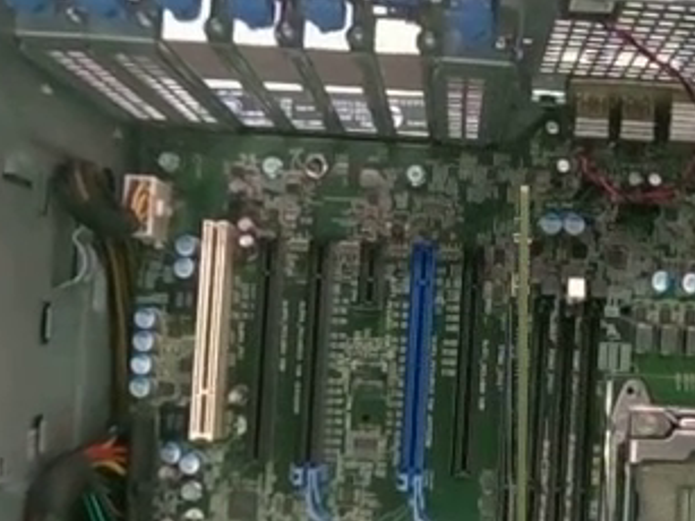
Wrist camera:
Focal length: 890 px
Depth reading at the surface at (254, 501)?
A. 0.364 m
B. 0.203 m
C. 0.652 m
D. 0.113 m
A. 0.364 m
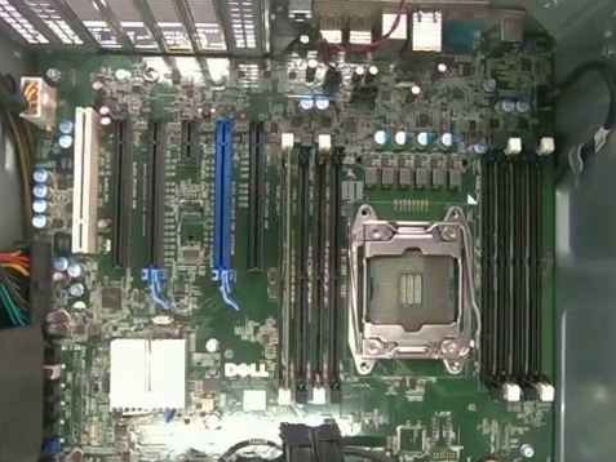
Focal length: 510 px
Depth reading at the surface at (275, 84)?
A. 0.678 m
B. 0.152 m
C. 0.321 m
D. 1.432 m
C. 0.321 m
